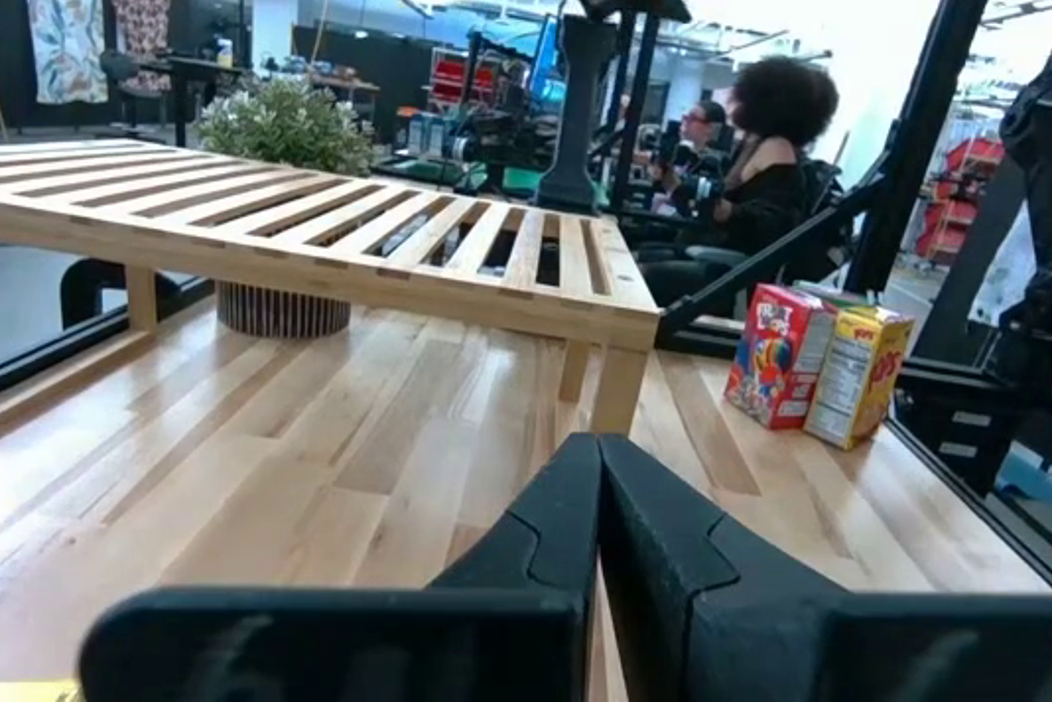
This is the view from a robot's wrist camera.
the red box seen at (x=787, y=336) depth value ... 22.8 inches
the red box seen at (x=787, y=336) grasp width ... 3.0 inches
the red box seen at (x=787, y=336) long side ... 4.9 inches
